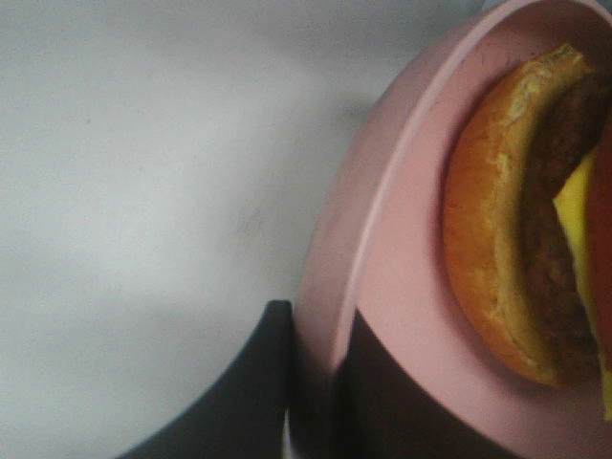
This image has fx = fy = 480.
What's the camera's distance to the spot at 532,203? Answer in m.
That's 0.125 meters.
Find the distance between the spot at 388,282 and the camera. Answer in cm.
Looks like 13.4 centimeters.
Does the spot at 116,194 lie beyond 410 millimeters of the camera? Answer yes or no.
no
